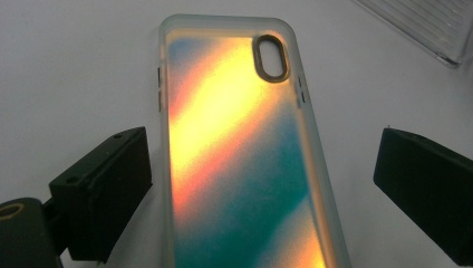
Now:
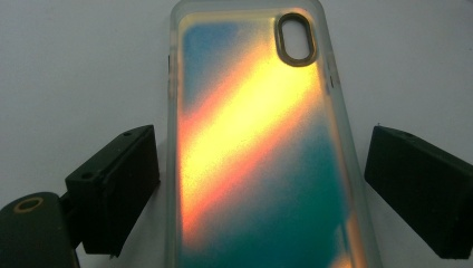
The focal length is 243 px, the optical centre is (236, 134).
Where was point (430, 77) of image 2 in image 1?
[377, 96]
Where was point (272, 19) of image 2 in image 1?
[250, 39]
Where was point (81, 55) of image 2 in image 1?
[63, 60]
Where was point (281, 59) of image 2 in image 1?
[259, 75]
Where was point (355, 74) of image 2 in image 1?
[320, 91]
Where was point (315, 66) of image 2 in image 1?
[288, 83]
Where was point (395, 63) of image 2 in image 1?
[351, 83]
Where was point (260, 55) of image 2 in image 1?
[240, 70]
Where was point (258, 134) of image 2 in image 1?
[241, 141]
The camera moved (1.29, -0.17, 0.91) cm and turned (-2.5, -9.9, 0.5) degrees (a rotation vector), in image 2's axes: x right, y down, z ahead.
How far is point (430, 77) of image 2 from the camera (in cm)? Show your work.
Match in image 1: (377, 96)
Lens distortion: small
With the camera's turn undone = (377, 96) rotated by (2.5, 9.9, -0.5) degrees = (441, 78)
Shift in x = 441 - 430 = 11 px
Pixels from centre = 441 - 236 = 205 px
Depth = (focal length * move right - pixels from centre * move ahead) / shift = (243 * 1.29 - 205 * 0.91) / 11 = (313.47 - 186.55) / 11 = 126.92 / 11 = 11.5 cm
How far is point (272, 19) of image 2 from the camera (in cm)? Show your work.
Match in image 1: (250, 39)
Lens distortion: small
With the camera's turn undone = (250, 39) rotated by (2.5, 9.9, -0.5) degrees = (293, 24)
Shift in x = 293 - 272 = 21 px
Pixels from centre = 293 - 236 = 57 px
Depth = (focal length * move right - pixels from centre * move ahead) / shift = (243 * 1.29 - 57 * 0.91) / 21 = (313.47 - 51.87) / 21 = 261.6 / 21 = 12.5 cm
